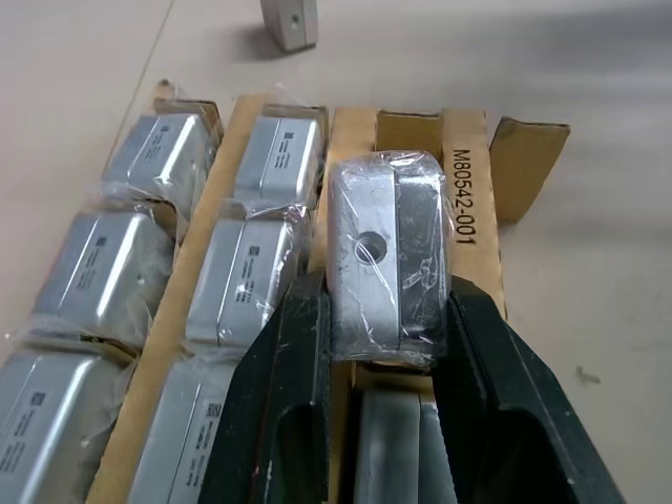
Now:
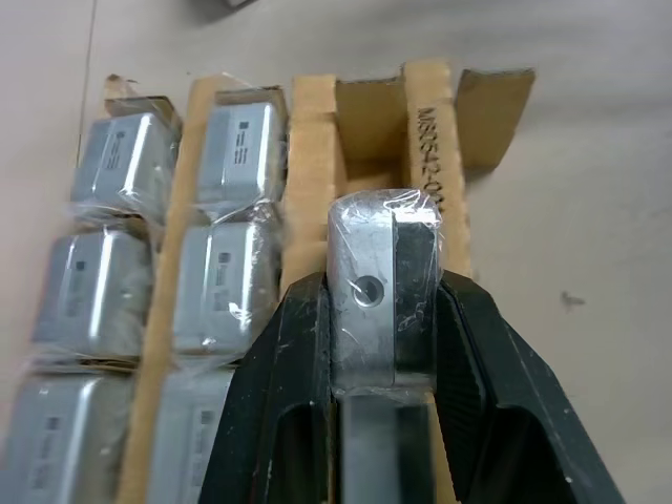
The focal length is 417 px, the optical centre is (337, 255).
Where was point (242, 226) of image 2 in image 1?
[275, 223]
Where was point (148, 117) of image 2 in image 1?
[194, 117]
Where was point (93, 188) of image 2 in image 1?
[128, 173]
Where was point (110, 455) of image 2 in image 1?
[89, 449]
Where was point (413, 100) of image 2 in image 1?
[449, 140]
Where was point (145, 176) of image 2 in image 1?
[182, 170]
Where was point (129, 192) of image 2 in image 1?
[164, 181]
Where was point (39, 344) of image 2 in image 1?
[40, 315]
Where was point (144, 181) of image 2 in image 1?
[180, 173]
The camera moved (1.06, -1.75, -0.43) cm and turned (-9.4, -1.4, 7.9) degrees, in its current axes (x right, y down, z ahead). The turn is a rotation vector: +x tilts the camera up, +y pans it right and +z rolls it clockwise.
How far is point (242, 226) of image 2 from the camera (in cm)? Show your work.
In image 1: (275, 223)
Lens distortion: small
Corrected for the turn = (275, 223) rotated by (9.4, 1.4, -7.9) degrees = (275, 162)
Shift in y = 162 - 226 = -64 px
Pixels from centre = 162 - 255 = -93 px
Depth = (focal length * move down - pixels from centre * move ahead) / shift = (417 * (-1.75) - (-93) * (-0.43)) / (-64) = (-729.75 - 39.99) / (-64) = -769.74 / (-64) = 12.0 cm
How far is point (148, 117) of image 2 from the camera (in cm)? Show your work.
In image 1: (194, 117)
Lens distortion: small
Corrected for the turn = (194, 117) rotated by (9.4, 1.4, -7.9) degrees = (173, 60)
Shift in y = 60 - 117 = -57 px
Pixels from centre = 60 - 255 = -195 px
Depth = (focal length * move down - pixels from centre * move ahead) / shift = (417 * (-1.75) - (-195) * (-0.43)) / (-57) = (-729.75 - 83.85) / (-57) = -813.6 / (-57) = 14.3 cm
